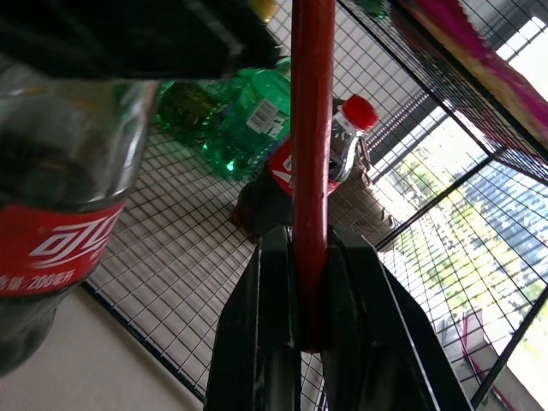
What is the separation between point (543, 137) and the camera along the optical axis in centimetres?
15.0

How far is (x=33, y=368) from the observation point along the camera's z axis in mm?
150

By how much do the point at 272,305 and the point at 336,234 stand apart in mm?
28

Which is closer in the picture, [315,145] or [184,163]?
[315,145]

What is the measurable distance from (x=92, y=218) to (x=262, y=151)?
24.3cm

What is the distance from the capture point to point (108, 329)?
0.181 metres

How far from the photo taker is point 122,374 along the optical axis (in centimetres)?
17.1

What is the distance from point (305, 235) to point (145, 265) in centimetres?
18.1

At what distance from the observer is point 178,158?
0.337 m

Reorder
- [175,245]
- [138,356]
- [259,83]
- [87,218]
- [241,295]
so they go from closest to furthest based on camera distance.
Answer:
[241,295]
[87,218]
[138,356]
[175,245]
[259,83]

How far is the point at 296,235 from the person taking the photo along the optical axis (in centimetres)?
7.3

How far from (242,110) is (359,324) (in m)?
0.284

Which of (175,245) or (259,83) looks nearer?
(175,245)

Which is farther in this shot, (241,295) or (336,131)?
(336,131)

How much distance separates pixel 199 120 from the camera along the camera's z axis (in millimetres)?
338

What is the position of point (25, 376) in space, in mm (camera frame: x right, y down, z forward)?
(-107, 76, 146)

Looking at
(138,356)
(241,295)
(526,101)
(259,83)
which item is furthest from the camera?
(259,83)

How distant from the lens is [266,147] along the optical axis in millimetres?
337

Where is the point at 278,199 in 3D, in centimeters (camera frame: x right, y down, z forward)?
(0.8, -0.4, 28.5)

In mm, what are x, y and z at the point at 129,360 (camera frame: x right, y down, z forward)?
(-74, 83, 177)

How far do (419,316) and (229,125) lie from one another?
293 mm

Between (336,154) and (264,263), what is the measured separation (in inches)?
8.27

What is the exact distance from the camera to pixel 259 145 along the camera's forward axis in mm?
331
